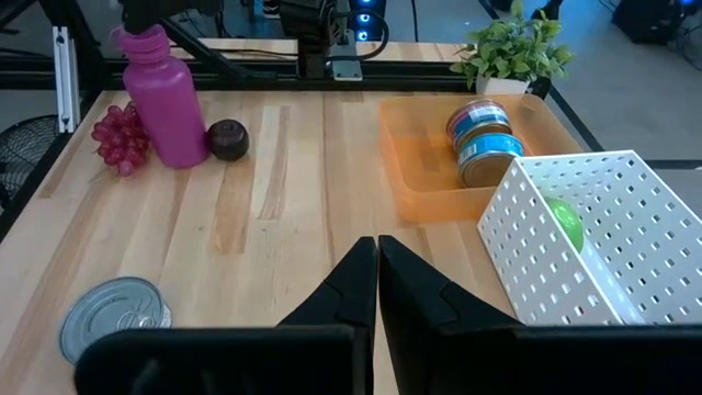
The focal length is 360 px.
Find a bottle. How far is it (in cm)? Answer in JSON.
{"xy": [159, 86], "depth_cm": 40.1}
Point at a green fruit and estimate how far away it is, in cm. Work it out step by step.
Position in the image: (566, 215)
Opposite edges: (555, 199), (583, 241)
Size in the image = sqrt((583 - 555)^2 + (241 - 199)^2) = 50 px
Actual size: about 5.2 cm
Distance = focal length * actual size / size in the image = 360 * 5.2 / 50 = 37.4 cm
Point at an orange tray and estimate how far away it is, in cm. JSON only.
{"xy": [432, 196], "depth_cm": 40.8}
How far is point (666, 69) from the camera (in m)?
2.537
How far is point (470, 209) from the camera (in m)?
0.438
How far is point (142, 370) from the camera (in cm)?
3.4
